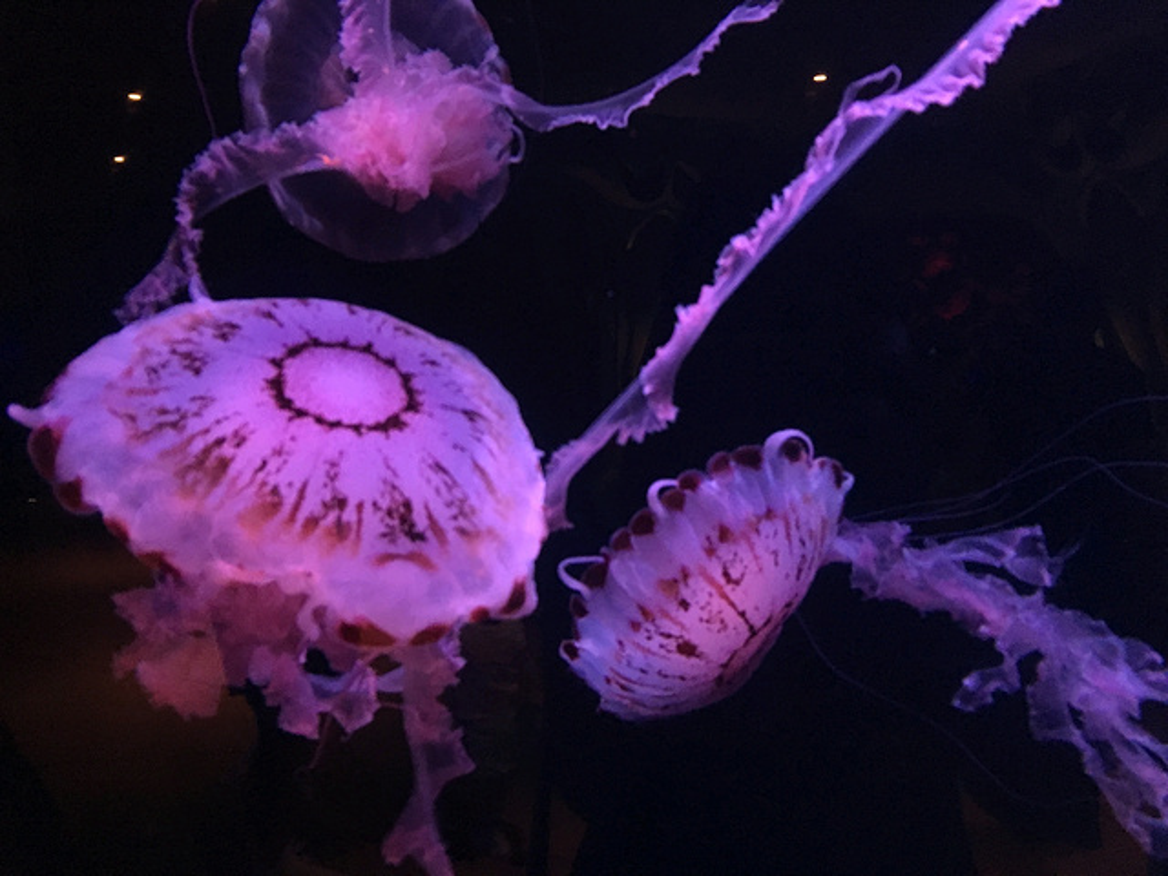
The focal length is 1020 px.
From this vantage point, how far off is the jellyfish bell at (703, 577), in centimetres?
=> 41.3 centimetres
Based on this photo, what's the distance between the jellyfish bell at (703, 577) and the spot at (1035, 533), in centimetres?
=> 14.6 centimetres
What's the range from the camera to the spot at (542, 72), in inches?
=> 16.7 inches
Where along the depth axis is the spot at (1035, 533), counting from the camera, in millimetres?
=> 433 millimetres
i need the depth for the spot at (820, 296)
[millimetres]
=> 434 millimetres
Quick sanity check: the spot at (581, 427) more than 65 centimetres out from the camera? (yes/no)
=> no
